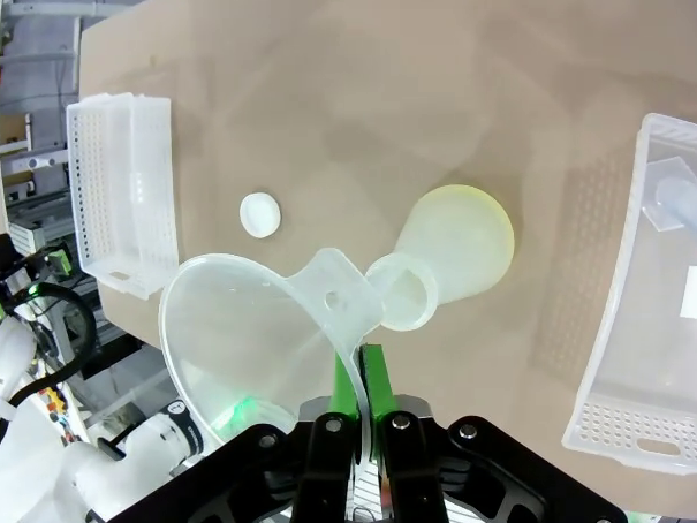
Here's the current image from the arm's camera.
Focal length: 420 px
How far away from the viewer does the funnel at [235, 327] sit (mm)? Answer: around 182mm
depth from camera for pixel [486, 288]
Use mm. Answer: around 360mm
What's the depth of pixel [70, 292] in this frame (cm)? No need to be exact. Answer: around 53cm
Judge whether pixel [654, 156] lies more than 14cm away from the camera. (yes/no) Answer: yes
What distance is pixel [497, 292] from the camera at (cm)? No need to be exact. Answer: around 39cm
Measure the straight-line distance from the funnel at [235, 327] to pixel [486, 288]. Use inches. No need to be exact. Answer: around 10in
